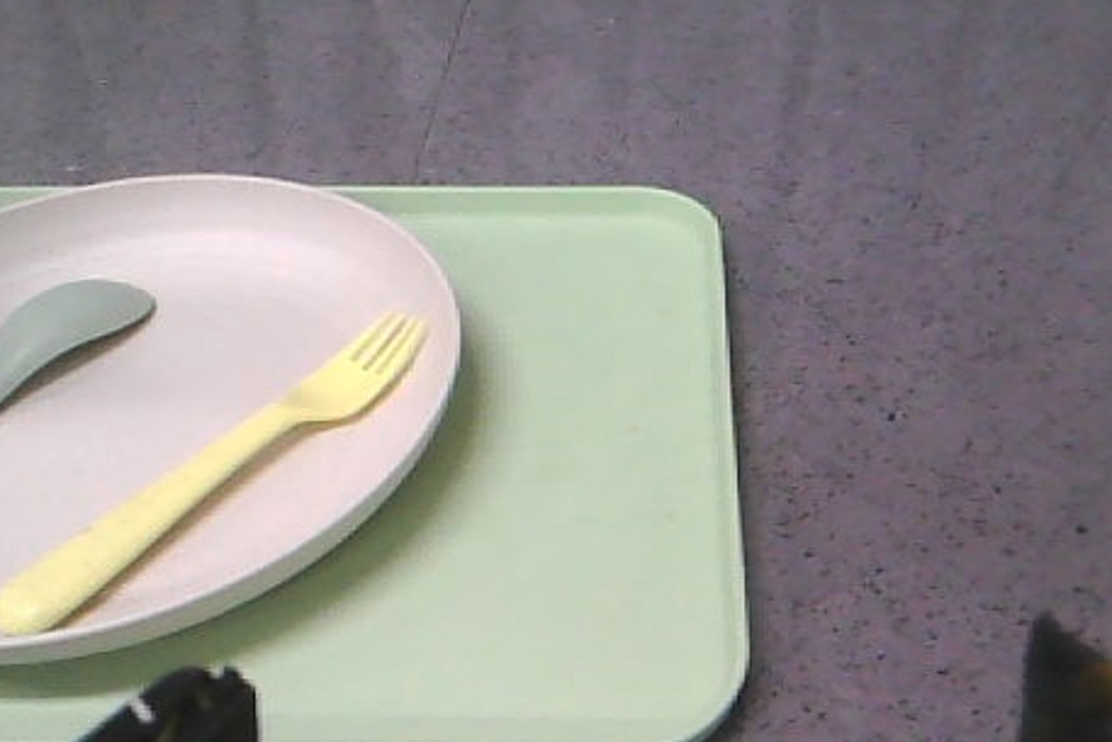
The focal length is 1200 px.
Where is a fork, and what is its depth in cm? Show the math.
Position in the image: (203, 482)
Opposite edges: (1, 626), (427, 327)
Apparent size = √((427 − 1)² + (626 − 327)²) = 520 px
Actual size ≈ 15.8 cm
Depth = focal length × actual size / apparent size = 1200 × 15.8 / 520 = 36.5 cm
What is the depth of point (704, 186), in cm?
51.4
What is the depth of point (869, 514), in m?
0.37
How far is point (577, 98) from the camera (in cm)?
57.7
